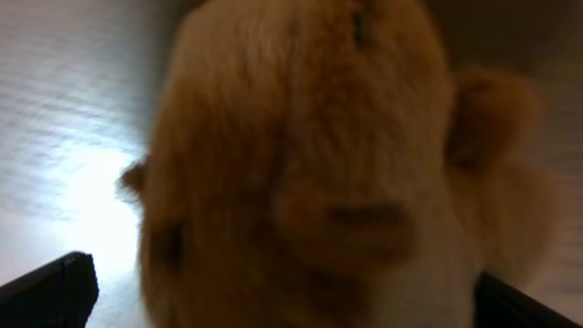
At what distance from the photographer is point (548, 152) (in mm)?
146

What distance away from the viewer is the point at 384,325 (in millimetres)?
83

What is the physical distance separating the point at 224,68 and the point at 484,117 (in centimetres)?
8.7

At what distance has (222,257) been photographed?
0.281ft

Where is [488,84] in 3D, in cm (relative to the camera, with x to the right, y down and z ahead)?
(6.5, -2.7, 12.5)

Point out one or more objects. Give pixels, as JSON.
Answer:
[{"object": "furry orange-brown plush animal", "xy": [303, 175]}]

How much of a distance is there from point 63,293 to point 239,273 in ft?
0.131

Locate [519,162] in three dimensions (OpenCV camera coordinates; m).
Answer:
(0.083, -0.001, 0.140)

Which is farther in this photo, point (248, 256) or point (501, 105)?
point (501, 105)

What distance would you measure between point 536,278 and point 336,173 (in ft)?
0.446

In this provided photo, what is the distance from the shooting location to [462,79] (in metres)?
0.124

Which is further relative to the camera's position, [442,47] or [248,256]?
[442,47]

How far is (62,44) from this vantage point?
0.346 ft

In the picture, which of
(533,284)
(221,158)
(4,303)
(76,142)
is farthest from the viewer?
(533,284)

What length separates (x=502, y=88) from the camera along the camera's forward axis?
0.414 feet

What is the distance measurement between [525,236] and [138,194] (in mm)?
147

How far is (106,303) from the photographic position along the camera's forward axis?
0.143 metres

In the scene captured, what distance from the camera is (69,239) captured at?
0.129 metres
